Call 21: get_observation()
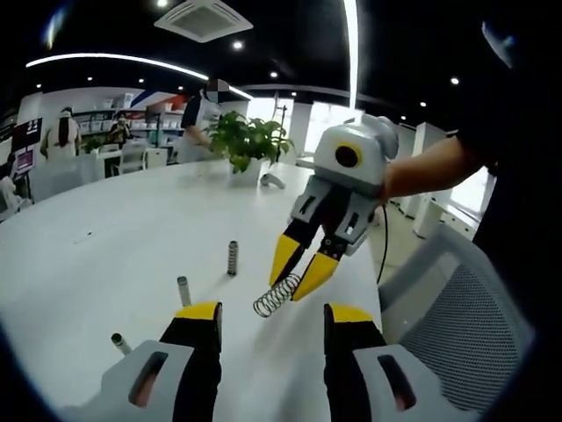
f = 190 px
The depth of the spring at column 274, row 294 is 146 millimeters.
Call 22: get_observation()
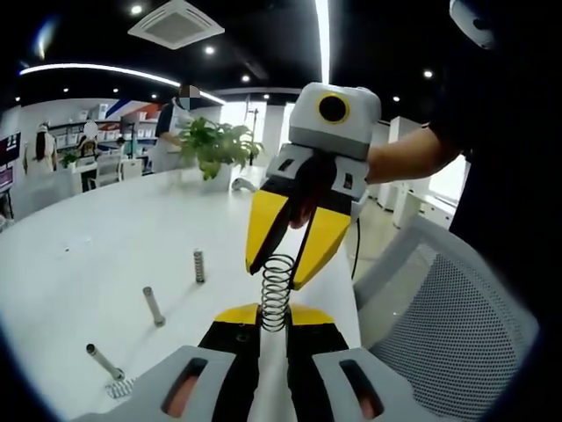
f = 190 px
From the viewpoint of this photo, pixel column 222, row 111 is 4774 millimeters away.
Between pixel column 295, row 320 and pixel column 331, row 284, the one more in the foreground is pixel column 295, row 320.
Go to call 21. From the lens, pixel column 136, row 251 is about 266 millimeters away.
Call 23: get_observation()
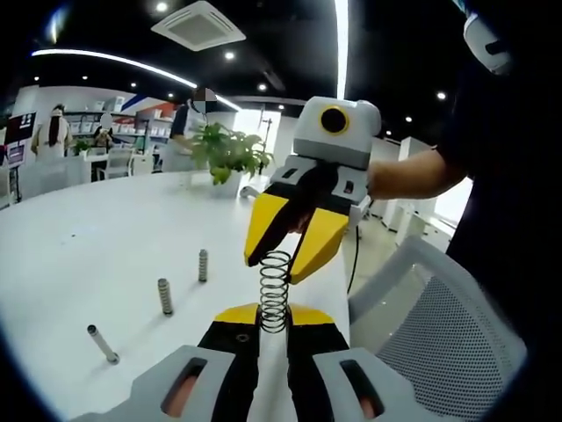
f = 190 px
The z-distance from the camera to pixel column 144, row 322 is 161 millimeters.
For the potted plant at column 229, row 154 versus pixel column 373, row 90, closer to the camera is the potted plant at column 229, row 154.
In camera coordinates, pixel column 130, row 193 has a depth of 591 millimeters.
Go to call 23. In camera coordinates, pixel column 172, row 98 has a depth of 3842 millimeters.
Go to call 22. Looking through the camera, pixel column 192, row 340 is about 162 millimeters away.
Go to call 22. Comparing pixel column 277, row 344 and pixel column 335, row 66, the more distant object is pixel column 335, row 66.
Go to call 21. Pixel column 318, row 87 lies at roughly 3968 millimeters from the camera.
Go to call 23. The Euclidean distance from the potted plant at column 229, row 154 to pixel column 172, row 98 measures 5222 millimeters.
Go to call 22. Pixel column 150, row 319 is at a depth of 169 millimeters.
